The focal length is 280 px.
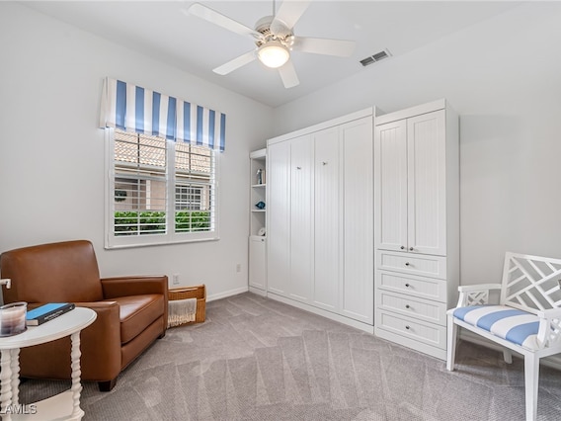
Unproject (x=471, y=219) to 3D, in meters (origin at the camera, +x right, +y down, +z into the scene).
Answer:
(1.75, 0.09, 2.53)

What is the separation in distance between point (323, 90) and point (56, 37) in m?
2.91

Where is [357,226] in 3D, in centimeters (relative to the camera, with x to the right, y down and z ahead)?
(81, 17, 294)

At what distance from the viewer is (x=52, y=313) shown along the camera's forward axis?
1.59 meters

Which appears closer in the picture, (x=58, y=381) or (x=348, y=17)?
(x=58, y=381)

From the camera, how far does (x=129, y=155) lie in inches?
121

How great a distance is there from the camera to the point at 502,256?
7.86ft

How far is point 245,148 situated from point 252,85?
876mm

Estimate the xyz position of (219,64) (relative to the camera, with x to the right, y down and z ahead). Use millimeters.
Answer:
(-708, -1707, 3293)

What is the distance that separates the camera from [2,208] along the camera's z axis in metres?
2.32

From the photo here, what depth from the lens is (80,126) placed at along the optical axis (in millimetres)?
2735

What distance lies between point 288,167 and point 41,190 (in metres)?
2.54

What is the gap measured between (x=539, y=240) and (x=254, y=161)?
338cm

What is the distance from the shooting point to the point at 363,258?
2.86 meters

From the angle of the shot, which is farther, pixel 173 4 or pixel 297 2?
pixel 173 4

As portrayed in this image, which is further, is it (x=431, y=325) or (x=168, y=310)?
(x=168, y=310)

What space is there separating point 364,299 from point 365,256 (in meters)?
0.44

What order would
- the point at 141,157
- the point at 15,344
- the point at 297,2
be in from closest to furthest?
the point at 15,344 < the point at 297,2 < the point at 141,157

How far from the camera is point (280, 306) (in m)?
3.54

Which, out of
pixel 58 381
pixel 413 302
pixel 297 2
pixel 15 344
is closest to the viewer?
pixel 15 344

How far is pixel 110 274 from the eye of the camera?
9.60ft

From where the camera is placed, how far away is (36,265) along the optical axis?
209 centimetres

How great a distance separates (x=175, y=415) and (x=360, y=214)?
7.36ft
